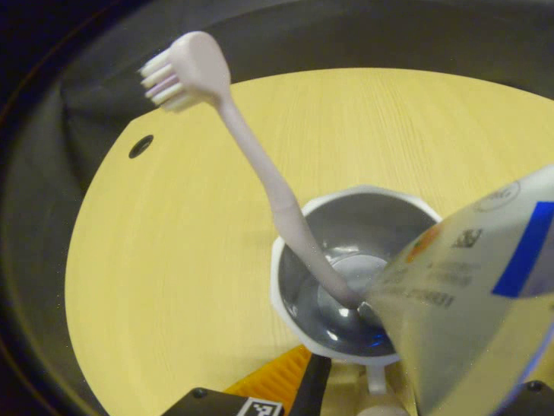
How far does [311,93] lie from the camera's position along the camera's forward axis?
354mm

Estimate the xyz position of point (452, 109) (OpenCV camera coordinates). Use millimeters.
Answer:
(241, -182, 268)

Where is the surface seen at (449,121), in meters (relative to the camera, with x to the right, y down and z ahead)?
(0.223, -0.149, 0.256)

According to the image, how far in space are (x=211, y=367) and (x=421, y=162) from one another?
1.092ft

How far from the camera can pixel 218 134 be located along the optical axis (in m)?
0.349

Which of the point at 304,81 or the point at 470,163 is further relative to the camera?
the point at 304,81

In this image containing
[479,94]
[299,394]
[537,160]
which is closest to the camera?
[299,394]

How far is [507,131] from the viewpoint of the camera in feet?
0.732

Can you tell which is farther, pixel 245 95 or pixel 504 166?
pixel 245 95

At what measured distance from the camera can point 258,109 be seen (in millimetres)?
362

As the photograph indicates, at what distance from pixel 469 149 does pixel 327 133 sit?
182 mm

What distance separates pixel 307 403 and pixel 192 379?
19.9 cm

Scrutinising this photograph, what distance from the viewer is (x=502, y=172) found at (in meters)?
0.195

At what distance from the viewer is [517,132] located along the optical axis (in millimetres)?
218

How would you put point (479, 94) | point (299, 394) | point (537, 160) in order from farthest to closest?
point (479, 94) > point (537, 160) > point (299, 394)

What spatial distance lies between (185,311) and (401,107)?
39.4 centimetres

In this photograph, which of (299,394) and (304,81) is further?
(304,81)

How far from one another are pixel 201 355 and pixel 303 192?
0.216 m

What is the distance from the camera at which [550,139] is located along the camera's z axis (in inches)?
7.58

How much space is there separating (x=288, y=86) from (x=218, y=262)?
1.123 feet

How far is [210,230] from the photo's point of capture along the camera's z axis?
259mm

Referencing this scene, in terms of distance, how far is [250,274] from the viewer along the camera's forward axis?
22.0cm

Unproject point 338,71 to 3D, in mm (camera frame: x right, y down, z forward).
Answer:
(87, -292, 382)
